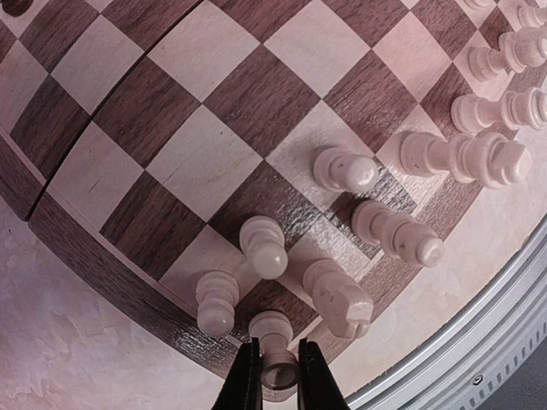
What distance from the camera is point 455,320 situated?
165 mm

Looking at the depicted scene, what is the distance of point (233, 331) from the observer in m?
0.116

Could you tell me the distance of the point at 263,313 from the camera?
4.54 inches

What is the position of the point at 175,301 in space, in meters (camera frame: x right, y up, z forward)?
(-0.039, -0.038, 0.110)

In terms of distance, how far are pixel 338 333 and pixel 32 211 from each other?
0.403 ft

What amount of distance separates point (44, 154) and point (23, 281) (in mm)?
85

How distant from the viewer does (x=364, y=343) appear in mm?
155

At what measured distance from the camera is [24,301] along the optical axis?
124mm

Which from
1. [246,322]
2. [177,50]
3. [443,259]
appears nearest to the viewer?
[177,50]

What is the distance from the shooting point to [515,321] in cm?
17.6

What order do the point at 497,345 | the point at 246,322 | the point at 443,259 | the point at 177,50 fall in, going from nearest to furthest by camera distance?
the point at 177,50, the point at 246,322, the point at 443,259, the point at 497,345

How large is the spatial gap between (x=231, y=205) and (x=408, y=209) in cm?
7.2

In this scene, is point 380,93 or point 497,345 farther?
point 497,345

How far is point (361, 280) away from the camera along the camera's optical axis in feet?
0.394

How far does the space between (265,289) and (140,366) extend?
3.71 inches

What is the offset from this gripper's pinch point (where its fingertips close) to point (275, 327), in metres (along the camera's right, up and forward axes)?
(-0.001, 0.004, 0.015)

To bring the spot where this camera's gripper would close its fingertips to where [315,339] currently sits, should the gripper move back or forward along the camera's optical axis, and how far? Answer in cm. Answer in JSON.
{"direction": "forward", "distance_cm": 2.8}

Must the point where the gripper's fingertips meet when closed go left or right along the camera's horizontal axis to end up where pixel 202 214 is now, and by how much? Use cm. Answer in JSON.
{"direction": "left", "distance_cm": 2.7}

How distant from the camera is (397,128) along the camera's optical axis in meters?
0.111

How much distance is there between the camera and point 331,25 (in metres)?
0.100

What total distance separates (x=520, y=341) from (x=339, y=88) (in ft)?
0.847

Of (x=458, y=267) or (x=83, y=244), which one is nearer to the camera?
(x=83, y=244)

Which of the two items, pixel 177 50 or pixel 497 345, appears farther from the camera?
pixel 497 345

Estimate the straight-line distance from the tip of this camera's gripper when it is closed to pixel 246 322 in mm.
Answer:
25

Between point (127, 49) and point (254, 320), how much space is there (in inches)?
4.50

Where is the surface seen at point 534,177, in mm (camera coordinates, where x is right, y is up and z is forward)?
(183, 20, 157)

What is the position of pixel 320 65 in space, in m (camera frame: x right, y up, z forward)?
(0.017, 0.051, 0.102)
